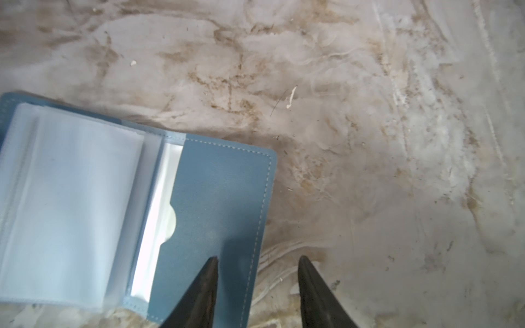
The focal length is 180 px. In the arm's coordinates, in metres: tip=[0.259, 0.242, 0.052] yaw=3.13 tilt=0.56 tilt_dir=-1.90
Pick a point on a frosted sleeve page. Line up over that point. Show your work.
Frosted sleeve page: pixel (66, 216)
Where the gripper would land: (254, 263)
Offset right in the picture: about -0.101 m
Offset up in the picture: about 0.023 m
Picture right, in the arm's axes = (cos(yaw), sin(yaw)) = (cos(3.13), sin(3.13)) = (-1.000, 0.012)
Picture up, in the arm's axes = (-sin(yaw), cos(yaw)) = (-0.012, -1.000)
Move = offset right * picture right + offset up * picture up = -0.101 * (-1.000, 0.012) + 0.023 * (-0.012, -1.000) = (0.101, -0.024) m
New position = tip + move = (0.259, 0.242) + (0.101, -0.024) = (0.360, 0.218) m
Distance to move = sqrt(0.101^2 + (-0.024)^2) = 0.104 m
Already lined up (within 0.02 m)? 0.104 >= 0.02, so no
